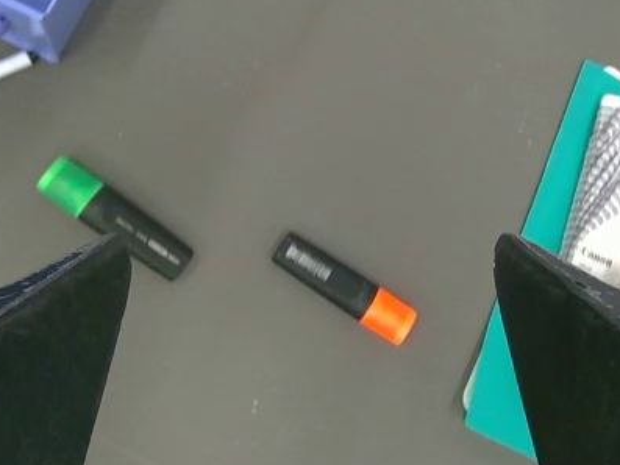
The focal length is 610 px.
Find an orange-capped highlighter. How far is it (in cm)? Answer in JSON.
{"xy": [306, 262], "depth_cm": 41.3}
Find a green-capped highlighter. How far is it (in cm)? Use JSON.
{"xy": [67, 181], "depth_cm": 38.5}
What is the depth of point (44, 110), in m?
0.403
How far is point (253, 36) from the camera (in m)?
0.450
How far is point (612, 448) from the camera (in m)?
0.090
